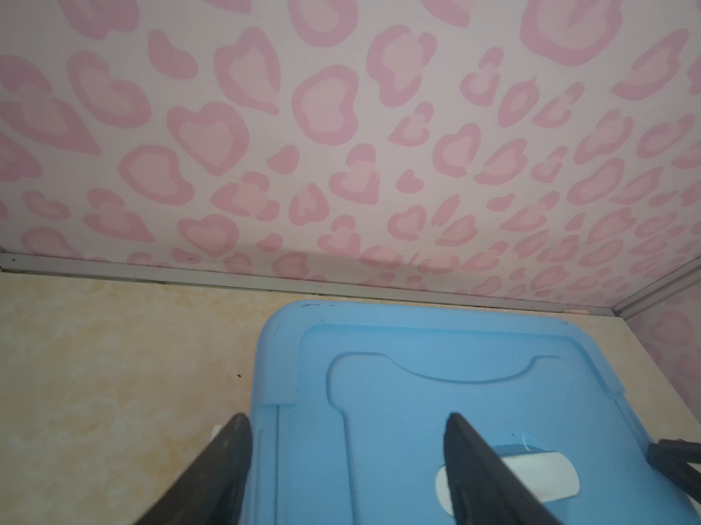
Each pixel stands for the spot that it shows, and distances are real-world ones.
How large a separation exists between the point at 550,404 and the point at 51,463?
429 mm

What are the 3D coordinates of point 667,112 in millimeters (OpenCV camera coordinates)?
(370, -164, 349)

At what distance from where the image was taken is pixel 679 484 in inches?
8.94

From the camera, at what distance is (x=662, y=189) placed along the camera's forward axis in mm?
442

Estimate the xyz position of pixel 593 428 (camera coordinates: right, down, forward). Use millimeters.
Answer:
(197, 126, 242)

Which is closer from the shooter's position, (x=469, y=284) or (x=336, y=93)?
(x=336, y=93)

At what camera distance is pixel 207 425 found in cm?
30.7

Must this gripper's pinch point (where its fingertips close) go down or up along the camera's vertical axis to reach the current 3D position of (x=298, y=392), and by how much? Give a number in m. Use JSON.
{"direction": "down", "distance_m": 0.024}

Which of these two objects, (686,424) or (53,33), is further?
(686,424)

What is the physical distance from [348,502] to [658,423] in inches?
26.09

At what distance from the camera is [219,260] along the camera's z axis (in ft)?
1.38

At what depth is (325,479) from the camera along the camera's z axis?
0.16 metres

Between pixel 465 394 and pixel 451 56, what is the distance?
0.905 ft

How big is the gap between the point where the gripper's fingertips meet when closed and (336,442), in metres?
0.09

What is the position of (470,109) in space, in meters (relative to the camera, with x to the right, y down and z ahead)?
(0.127, -0.152, 0.312)

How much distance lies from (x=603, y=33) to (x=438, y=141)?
0.542ft

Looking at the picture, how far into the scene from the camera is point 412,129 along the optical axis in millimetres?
318

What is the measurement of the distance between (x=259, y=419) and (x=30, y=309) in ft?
1.09

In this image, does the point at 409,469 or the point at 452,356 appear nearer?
the point at 409,469

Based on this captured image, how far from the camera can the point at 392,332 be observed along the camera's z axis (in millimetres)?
232

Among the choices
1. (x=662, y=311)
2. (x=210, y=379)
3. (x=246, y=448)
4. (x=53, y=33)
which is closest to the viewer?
(x=246, y=448)

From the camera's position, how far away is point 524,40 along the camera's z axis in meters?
0.27

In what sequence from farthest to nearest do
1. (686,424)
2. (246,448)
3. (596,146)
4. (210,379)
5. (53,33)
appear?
(686,424) → (596,146) → (210,379) → (53,33) → (246,448)

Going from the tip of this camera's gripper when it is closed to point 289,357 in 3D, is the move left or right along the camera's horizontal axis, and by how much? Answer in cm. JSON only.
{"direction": "left", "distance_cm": 3.7}

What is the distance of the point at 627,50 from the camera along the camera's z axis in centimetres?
29.3

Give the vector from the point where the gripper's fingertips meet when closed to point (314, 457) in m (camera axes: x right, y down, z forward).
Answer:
(-0.018, 0.052, 0.072)

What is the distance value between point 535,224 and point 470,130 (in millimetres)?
216
